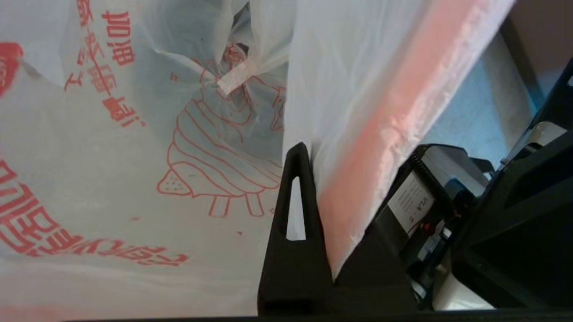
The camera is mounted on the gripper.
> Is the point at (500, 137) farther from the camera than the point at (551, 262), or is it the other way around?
The point at (500, 137).
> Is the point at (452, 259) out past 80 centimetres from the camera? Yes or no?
No.
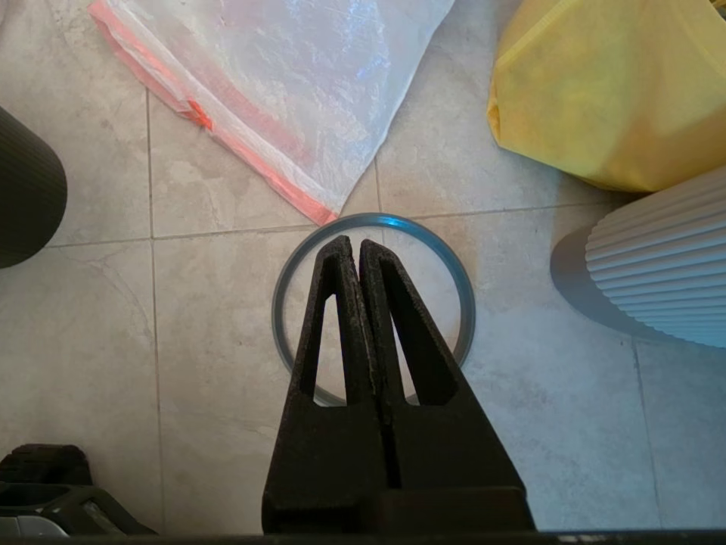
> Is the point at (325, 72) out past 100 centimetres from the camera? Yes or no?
No.
